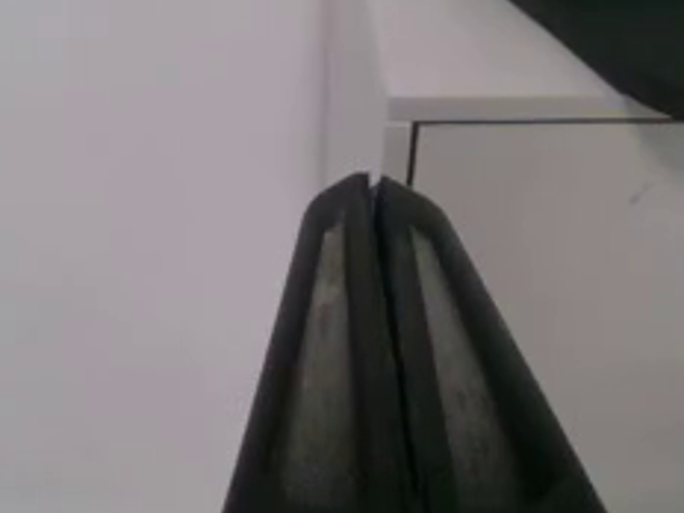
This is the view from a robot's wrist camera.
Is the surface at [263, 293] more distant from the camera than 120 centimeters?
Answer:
No
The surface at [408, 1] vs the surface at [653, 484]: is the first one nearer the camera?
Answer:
Yes
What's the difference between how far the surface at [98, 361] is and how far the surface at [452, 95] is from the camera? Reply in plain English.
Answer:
I'd say 37.3 centimeters.
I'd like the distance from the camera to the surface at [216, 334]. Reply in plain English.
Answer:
Maybe 62.3 centimeters.
